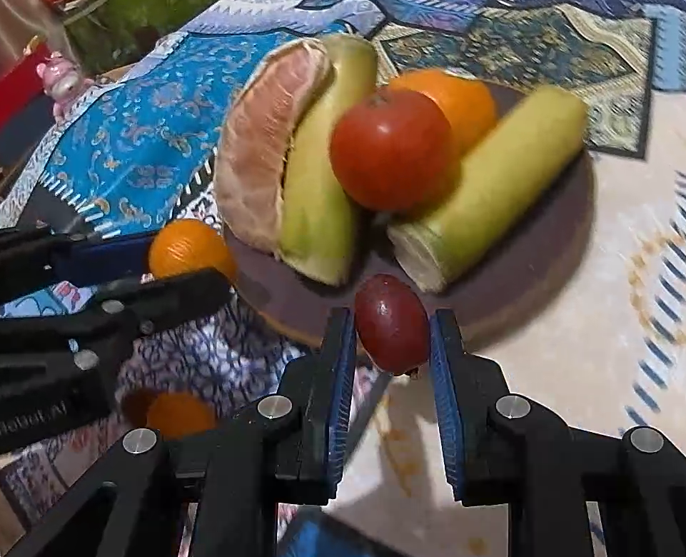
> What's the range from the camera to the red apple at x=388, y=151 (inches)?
6
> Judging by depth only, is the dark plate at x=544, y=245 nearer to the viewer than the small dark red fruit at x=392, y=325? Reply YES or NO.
NO
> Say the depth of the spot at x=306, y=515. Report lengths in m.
0.16
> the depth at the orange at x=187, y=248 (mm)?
164
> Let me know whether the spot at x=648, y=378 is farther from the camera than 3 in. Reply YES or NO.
YES
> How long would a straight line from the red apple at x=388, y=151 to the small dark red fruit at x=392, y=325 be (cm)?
7
